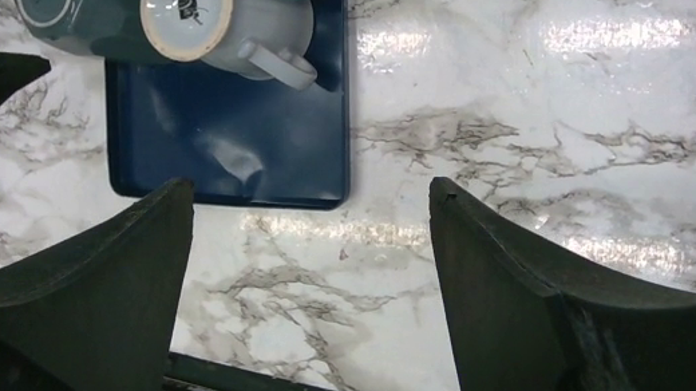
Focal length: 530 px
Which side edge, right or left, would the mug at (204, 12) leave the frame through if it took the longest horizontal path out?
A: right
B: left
A
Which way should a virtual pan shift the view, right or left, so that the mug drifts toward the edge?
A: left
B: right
B
